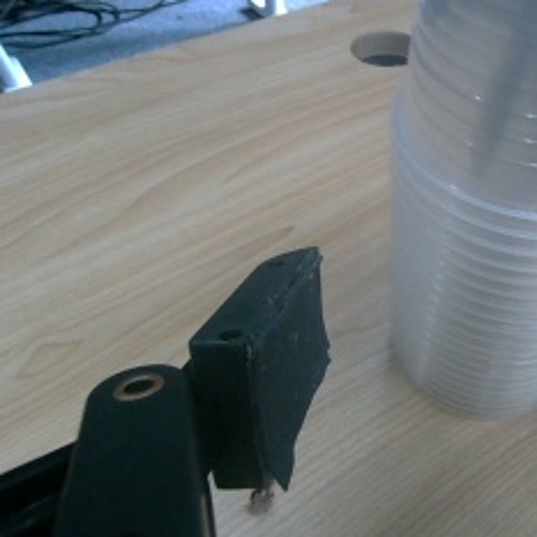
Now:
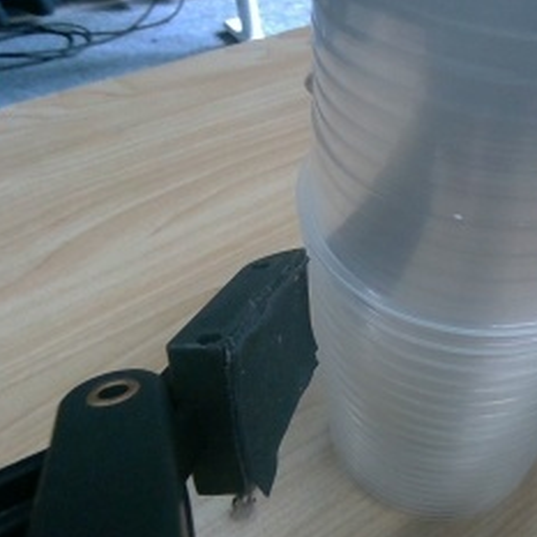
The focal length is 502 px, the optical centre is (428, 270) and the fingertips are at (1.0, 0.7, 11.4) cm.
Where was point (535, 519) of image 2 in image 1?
out of view
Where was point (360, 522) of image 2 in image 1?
[416, 421]
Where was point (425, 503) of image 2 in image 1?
[474, 403]
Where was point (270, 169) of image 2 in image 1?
[325, 126]
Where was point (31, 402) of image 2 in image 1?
[139, 317]
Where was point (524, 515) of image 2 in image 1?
out of view
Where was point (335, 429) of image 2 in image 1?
[399, 342]
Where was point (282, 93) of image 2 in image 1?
[330, 58]
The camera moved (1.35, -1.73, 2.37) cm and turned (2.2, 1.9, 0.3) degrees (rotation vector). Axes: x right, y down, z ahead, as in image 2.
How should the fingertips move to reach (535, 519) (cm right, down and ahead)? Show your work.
Same point in image 1: out of view, so can't triangulate
Estimated depth: about 15.2 cm
Right of the camera = (x - centre x) * depth / focal length = (535 - 428) * 15.2 / 502 = 3.2 cm
Down from the camera = (y - centre y) * depth / focal length = (519 - 270) * 15.2 / 502 = 7.5 cm
From the fingertips = (right, down, depth) - fingertips = (3.2, 7.5, 15.2) - (1.0, 0.7, 11.4) = (2.2, 6.8, 3.8) cm
Between the fingers? no
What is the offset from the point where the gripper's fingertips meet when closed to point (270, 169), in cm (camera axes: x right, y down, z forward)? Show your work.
Same point in image 1: (325, 126)
Lens distortion: small
Corrected for the turn = (325, 126) rotated by (-2.2, -1.9, -0.3) degrees = (308, 146)
Shift in x = 308 - 270 = 38 px
Pixels from centre = 308 - 428 = -120 px
Depth = (focal length * move right - pixels from centre * move ahead) / shift = (502 * 1.35 - (-120) * 2.37) / 38 = (677.7 - (-284.4)) / 38 = 962.1 / 38 = 25.3 cm
Right of the camera = (x - centre x) * depth / focal length = (270 - 428) * 25.3 / 502 = -8.0 cm
Down from the camera = (y - centre y) * depth / focal length = (169 - 270) * 25.3 / 502 = -5.1 cm
From the fingertips = (right, down, depth) - fingertips = (-8.0, -5.1, 25.3) - (1.0, 0.7, 11.4) = (-9.0, -5.8, 13.9) cm
Between the fingers? no
